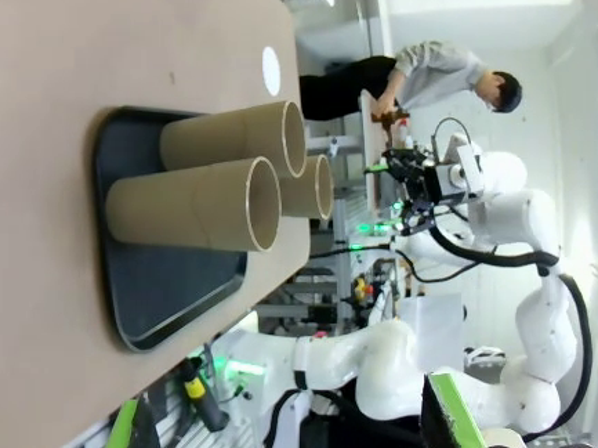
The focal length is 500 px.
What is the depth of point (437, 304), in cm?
270.4
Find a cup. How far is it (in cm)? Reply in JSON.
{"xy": [224, 205], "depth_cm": 42.1}
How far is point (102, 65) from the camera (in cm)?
47.7
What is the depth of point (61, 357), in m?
0.424
